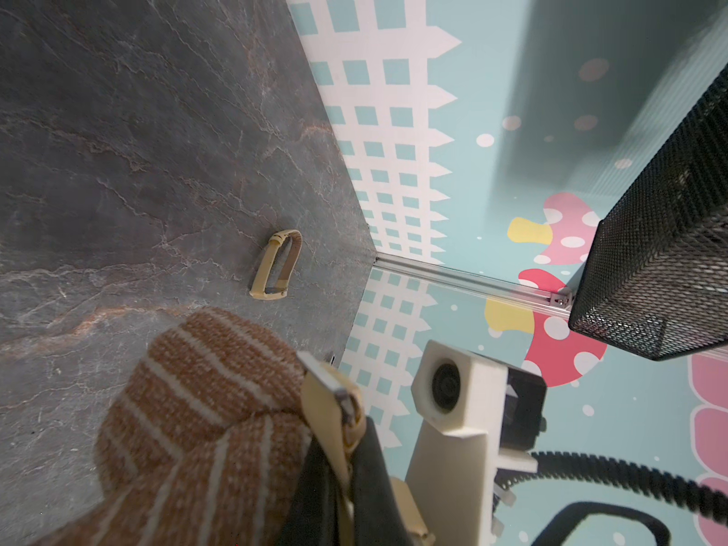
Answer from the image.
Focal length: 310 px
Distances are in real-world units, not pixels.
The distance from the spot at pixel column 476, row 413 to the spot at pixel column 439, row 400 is 1.9 cm.
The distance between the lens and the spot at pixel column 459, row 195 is 51.0 cm.
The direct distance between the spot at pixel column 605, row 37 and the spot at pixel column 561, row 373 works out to 56.8 cm.
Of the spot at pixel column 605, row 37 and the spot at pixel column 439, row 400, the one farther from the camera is the spot at pixel column 605, row 37.
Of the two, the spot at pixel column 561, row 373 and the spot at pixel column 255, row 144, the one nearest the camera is the spot at pixel column 255, row 144.
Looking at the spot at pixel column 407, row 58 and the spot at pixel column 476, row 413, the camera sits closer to the spot at pixel column 476, row 413.
